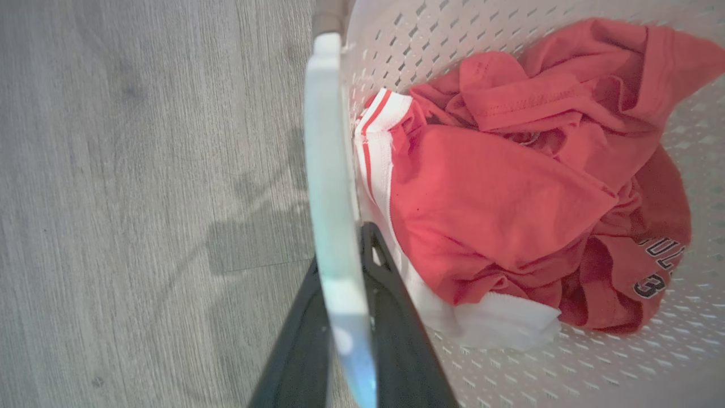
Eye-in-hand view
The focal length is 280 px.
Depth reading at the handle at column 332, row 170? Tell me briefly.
0.065 meters, roughly.

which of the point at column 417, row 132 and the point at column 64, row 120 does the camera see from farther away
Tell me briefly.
The point at column 64, row 120 is deeper.

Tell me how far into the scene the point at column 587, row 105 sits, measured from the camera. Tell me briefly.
It's 0.171 meters away.

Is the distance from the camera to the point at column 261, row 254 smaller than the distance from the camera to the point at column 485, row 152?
Nope

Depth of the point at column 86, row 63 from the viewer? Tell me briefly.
The point at column 86, row 63 sits about 0.222 meters away.

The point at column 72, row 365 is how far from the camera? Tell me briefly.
0.222 meters from the camera.

